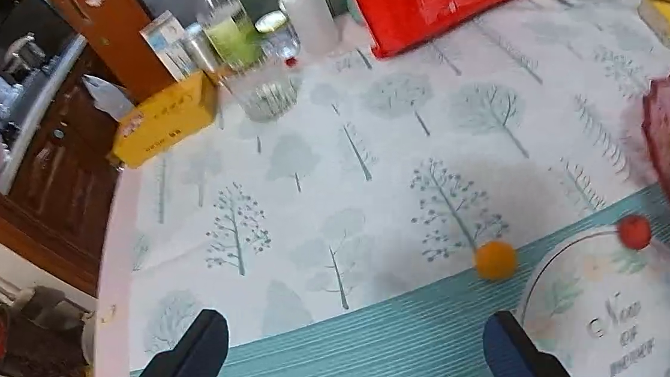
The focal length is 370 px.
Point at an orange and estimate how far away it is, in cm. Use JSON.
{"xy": [495, 259], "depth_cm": 28.5}
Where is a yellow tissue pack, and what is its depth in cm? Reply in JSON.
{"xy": [181, 110], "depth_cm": 50.4}
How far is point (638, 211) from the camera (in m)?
0.286
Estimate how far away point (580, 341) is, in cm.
25.2
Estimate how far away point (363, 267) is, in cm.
34.5
